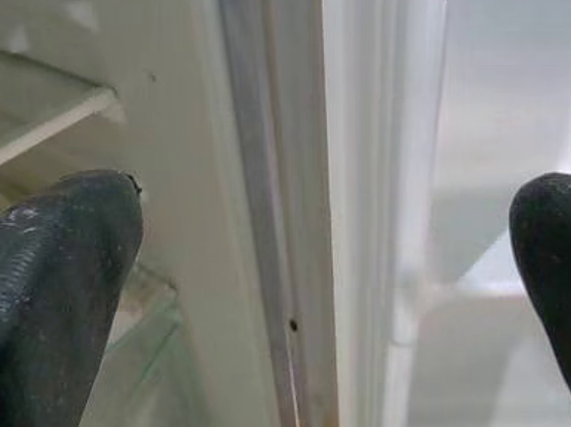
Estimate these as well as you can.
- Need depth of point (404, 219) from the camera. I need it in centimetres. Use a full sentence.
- From the lens, point (404, 219) is about 22.3 cm away.
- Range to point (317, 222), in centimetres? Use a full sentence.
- The depth of point (317, 222) is 34.4 cm.
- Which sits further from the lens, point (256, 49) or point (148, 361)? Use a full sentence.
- Ranking point (148, 361) and point (256, 49) by depth, the farther comes out as point (148, 361).
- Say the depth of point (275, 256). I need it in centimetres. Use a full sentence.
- Judging by eye, point (275, 256) is 39.8 cm from the camera.
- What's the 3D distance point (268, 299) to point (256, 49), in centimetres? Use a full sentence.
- In the real scene, point (268, 299) and point (256, 49) are separated by 21.0 cm, point to point.
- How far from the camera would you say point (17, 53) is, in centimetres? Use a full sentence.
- Point (17, 53) has a depth from the camera of 42.4 cm.
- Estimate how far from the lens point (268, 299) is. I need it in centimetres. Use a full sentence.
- The distance between the camera and point (268, 299) comes out to 44.0 cm.
